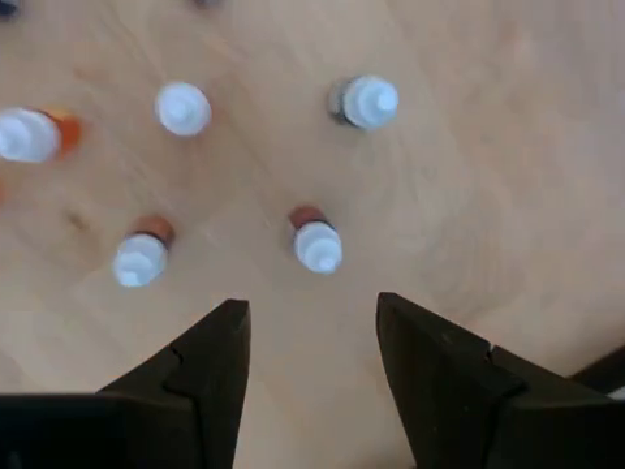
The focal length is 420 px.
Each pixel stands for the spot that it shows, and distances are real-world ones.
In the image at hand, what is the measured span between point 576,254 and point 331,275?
0.423 ft

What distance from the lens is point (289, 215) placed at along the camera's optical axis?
19.7 cm

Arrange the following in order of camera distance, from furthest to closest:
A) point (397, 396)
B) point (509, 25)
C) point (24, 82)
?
point (509, 25) → point (24, 82) → point (397, 396)

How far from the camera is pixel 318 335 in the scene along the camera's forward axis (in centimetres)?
21.8

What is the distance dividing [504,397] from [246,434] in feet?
0.656

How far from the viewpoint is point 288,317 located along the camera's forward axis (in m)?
0.212

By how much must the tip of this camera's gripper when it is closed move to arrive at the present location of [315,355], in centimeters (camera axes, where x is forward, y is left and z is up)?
(11.1, 0.0, -4.4)

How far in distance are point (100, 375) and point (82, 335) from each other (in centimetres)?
2.4

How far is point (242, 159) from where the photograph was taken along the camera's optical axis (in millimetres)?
186

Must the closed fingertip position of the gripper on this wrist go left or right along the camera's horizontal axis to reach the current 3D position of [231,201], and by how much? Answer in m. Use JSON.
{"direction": "left", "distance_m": 0.038}

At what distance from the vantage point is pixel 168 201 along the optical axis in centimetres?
18.5

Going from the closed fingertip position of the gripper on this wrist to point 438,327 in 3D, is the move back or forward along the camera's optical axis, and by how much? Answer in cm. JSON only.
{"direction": "back", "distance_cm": 2.4}

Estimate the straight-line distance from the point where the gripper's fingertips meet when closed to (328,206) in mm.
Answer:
95

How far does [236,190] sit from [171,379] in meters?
0.137

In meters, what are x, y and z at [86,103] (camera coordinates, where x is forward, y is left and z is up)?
(0.167, 0.095, 0.055)

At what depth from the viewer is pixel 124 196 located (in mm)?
181

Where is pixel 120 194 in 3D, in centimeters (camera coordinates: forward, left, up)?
(18.0, 8.6, 1.8)

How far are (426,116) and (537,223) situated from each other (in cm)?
8.1

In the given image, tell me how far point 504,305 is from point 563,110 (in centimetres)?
10.0

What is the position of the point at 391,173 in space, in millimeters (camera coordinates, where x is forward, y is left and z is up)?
(199, -36, 28)

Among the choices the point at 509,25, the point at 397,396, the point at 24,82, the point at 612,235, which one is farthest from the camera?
the point at 612,235

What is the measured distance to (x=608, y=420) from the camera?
4.4cm

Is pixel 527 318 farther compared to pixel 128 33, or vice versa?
pixel 527 318

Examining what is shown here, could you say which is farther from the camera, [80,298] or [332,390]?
[332,390]

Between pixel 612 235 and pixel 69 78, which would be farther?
pixel 612 235

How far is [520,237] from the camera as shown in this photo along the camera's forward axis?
0.723ft

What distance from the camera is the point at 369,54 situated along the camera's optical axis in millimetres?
182
